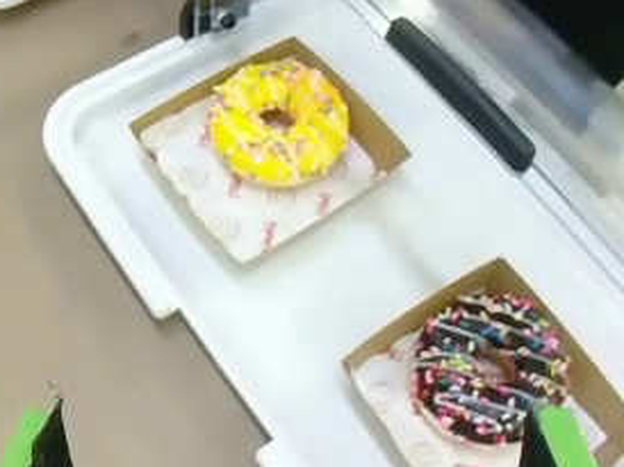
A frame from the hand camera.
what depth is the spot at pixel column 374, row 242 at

54.5 centimeters

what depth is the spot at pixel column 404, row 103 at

60.0 centimeters

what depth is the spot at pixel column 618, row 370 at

51.7 centimeters

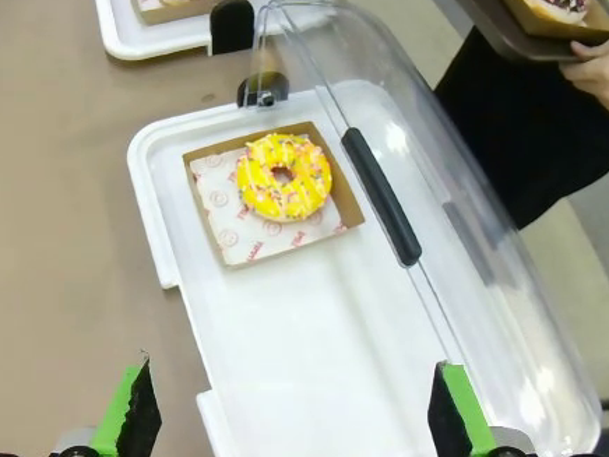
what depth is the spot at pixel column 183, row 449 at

39.4 centimeters

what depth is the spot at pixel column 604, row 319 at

150.0 centimeters

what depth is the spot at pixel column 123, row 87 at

55.8 centimeters

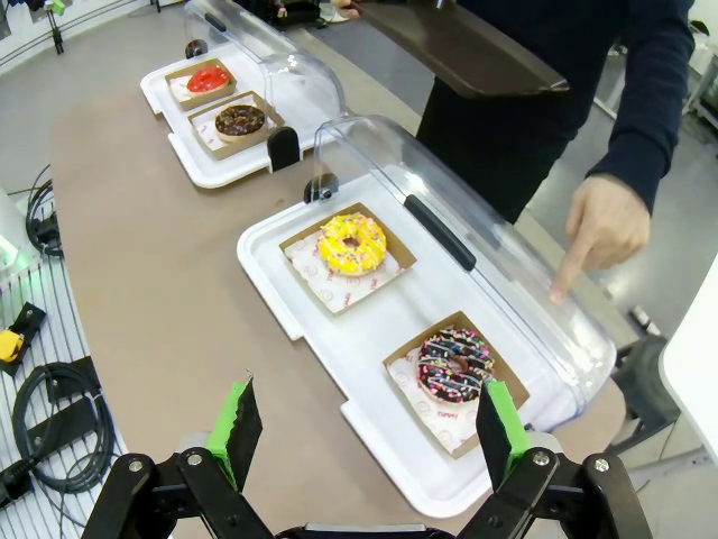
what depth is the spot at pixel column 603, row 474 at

8.6 centimeters

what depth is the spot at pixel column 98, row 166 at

64.8 centimeters

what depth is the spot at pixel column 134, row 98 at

76.2 centimeters

